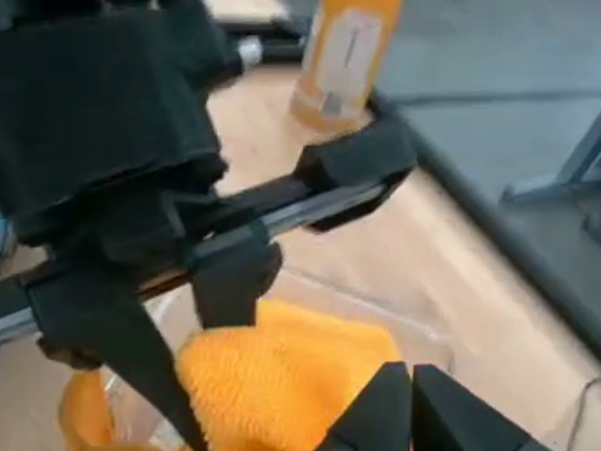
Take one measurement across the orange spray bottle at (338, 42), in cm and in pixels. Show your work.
Real size ≈ 7.3 cm
Opposite edges: (311, 34), (383, 55)
Size in the image = √((383 - 311)² + (55 - 34)²) = 75 px
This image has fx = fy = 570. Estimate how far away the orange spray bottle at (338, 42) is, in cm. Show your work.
Distance = focal length · real size / size in the image = 570 · 7.3 / 75 = 55.5 cm
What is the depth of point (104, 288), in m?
0.159
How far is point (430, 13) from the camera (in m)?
3.294
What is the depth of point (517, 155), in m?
2.482
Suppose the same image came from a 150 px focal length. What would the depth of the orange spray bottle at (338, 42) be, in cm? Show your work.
Distance = focal length · real size / size in the image = 150 · 7.3 / 75 = 14.6 cm
